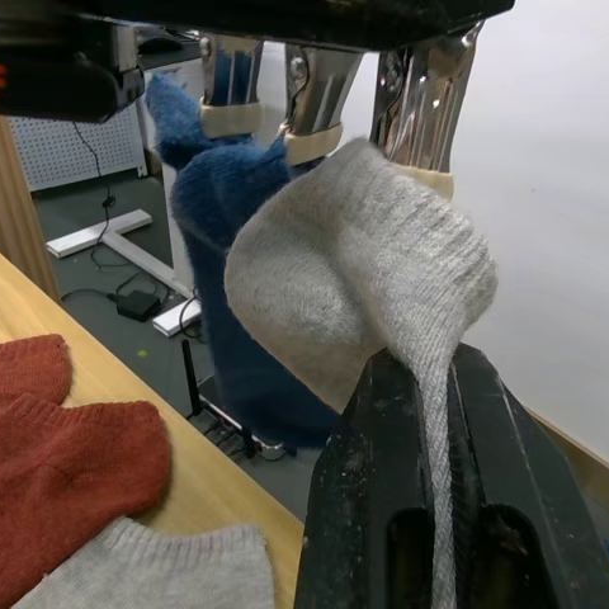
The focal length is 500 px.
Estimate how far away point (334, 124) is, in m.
0.126
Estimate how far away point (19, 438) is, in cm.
23.3
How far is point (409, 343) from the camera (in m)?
0.075
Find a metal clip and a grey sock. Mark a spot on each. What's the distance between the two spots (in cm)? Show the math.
Metal clip: pixel (423, 76), depth ≈ 8.2 cm
Grey sock: pixel (355, 263), depth ≈ 8.8 cm
Difference across the image ≈ 3.3 cm
Depth difference = 8.8 − 8.2 = 0.6 cm
Straight-line distance = √(difference across the image² + depth difference²) = √(3.3² + 0.6²) = 3.4 cm
